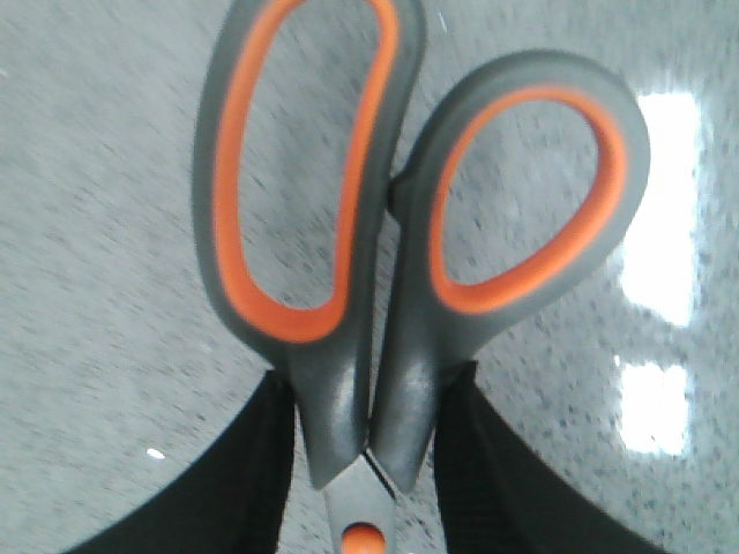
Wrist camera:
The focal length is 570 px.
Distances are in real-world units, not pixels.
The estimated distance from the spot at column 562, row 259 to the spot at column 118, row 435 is 23 centimeters.
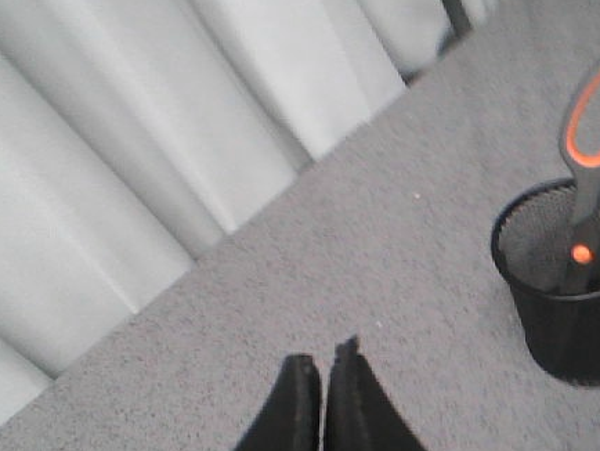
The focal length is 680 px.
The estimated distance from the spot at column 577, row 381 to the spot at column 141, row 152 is 38 centimeters.
